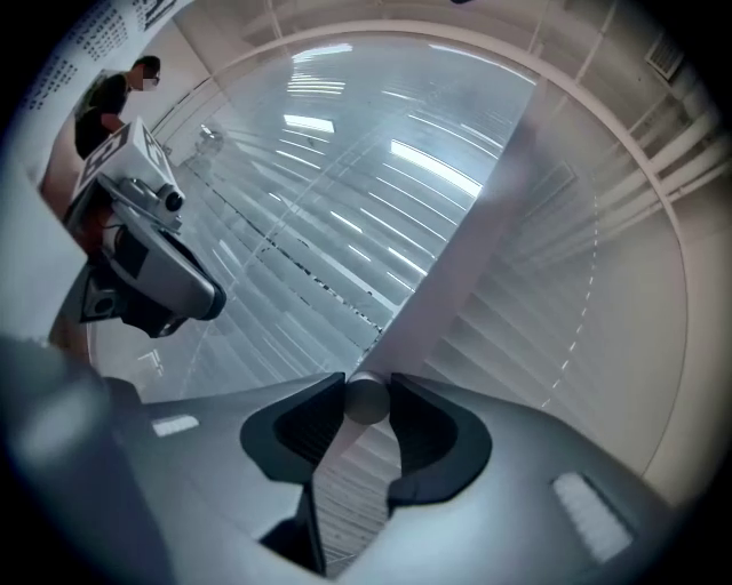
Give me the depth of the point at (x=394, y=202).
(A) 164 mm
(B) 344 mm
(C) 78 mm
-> (A)
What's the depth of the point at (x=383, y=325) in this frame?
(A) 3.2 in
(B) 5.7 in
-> (B)
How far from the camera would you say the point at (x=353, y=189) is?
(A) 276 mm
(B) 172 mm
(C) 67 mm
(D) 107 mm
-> (B)
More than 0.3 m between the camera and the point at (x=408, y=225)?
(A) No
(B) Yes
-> (A)
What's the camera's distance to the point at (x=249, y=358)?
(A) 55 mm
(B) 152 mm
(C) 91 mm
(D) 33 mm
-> (B)
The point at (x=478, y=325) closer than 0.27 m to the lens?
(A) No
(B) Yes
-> (B)
